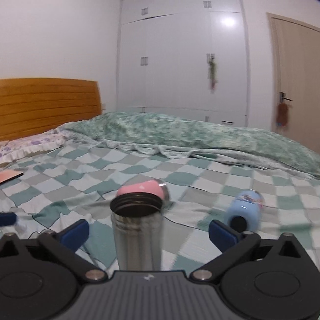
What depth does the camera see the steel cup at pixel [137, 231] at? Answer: approx. 183 millimetres
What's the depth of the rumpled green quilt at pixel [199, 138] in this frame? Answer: approx. 966 millimetres
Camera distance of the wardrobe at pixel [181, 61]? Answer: approx. 1971 millimetres
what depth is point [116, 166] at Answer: approx. 758 millimetres
